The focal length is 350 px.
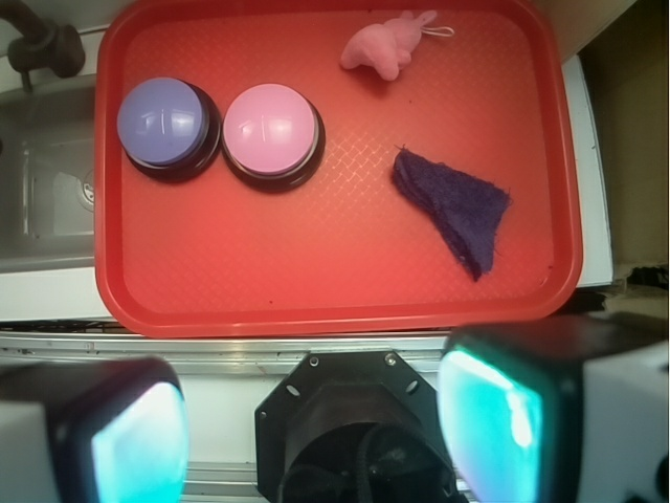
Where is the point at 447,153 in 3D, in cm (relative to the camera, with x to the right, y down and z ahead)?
(11.2, -8.9, 29.6)

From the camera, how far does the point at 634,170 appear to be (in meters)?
0.275

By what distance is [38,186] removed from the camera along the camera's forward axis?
291mm

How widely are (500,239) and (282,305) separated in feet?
0.641

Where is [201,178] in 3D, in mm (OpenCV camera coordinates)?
(-99, -66, 291)

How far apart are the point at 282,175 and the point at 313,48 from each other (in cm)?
12.4

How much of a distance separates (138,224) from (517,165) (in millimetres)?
333

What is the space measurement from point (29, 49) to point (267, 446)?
384 millimetres

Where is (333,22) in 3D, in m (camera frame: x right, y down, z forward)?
(0.014, -0.209, 0.298)

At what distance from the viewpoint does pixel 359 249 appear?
29.0 centimetres

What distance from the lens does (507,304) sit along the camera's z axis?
0.286 metres

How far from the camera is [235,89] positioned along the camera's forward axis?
29.5cm

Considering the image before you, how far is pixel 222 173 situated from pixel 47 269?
17.7cm

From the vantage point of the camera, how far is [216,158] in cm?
29.2

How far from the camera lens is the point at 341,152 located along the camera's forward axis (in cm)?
29.4

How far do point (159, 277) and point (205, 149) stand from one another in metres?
0.113

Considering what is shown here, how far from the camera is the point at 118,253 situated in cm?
28.4

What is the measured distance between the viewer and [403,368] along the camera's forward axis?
267mm
